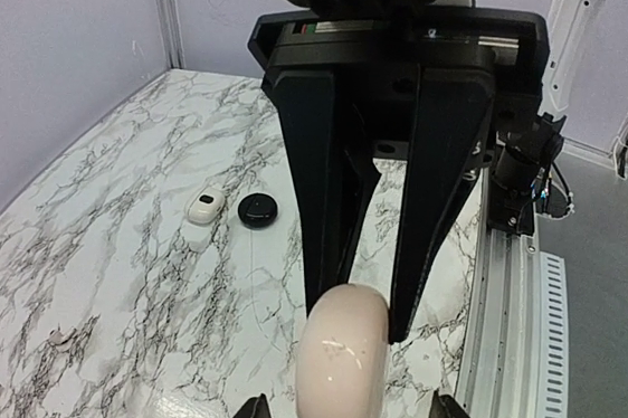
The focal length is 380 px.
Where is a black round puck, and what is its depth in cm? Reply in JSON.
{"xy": [256, 208], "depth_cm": 45.4}
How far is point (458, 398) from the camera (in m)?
0.323
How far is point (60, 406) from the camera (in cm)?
27.6
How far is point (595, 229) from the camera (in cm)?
49.0
